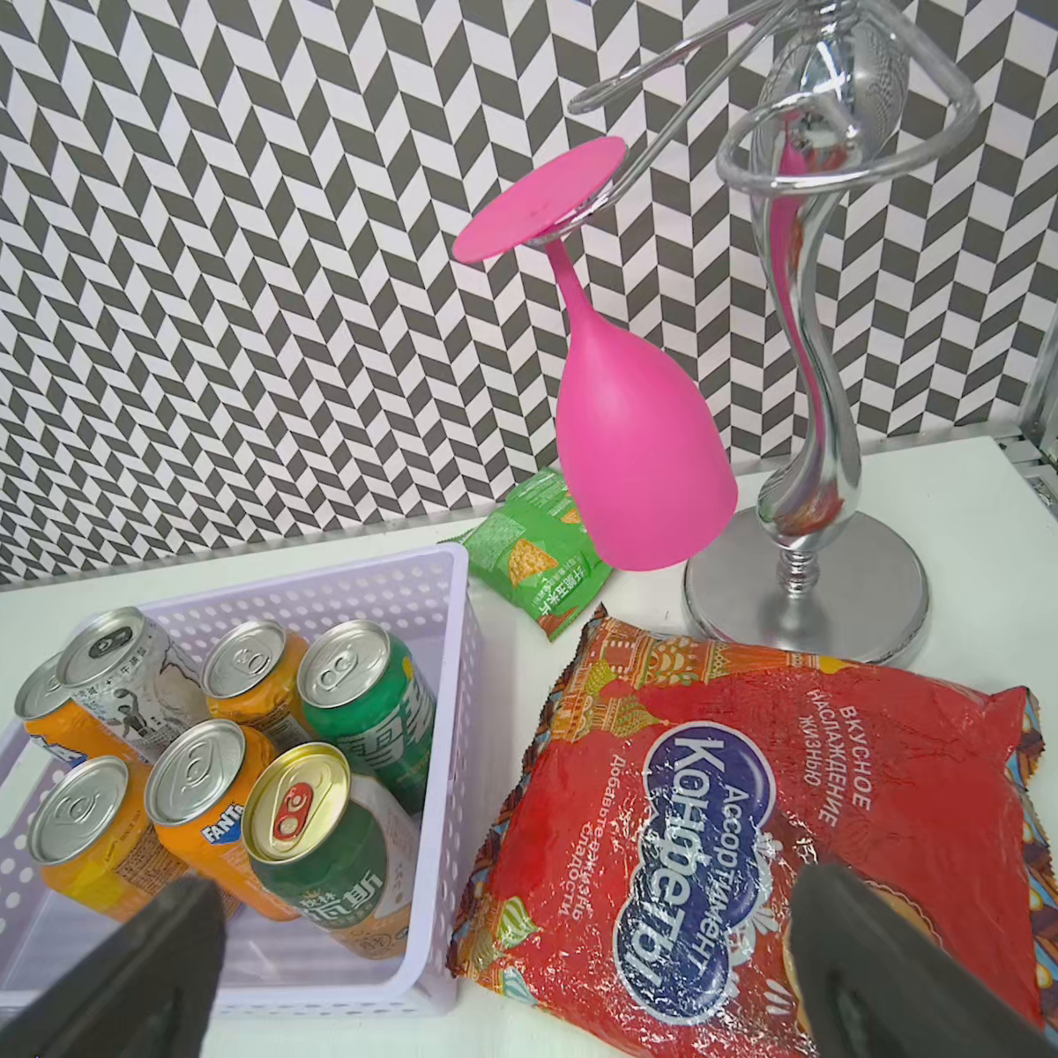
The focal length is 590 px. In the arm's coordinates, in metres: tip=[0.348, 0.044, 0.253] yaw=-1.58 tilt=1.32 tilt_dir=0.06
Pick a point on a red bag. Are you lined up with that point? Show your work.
Red bag: at (770, 778)
Where the gripper would land if lowered vertically: below the image
Offset right in the image ~ 0.091 m
Offset up in the image ~ 0.111 m
Image right, in the arm's axes = (cos(yaw), sin(yaw)) = (cos(-1.58), sin(-1.58)) = (-0.009, -1.000)
Image up, in the arm's axes = (-sin(yaw), cos(yaw)) = (1.000, -0.009)
Move = offset right * image right + offset up * image up = 0.091 * (-0.009, -1.000) + 0.111 * (1.000, -0.009) = (0.110, -0.092) m
New position = tip + move = (0.348, 0.044) + (0.110, -0.092) = (0.458, -0.048) m
Distance to move = sqrt(0.110**2 + (-0.092)**2) = 0.143 m
Lined up (within 0.02 m)? 0.143 >= 0.02, so no
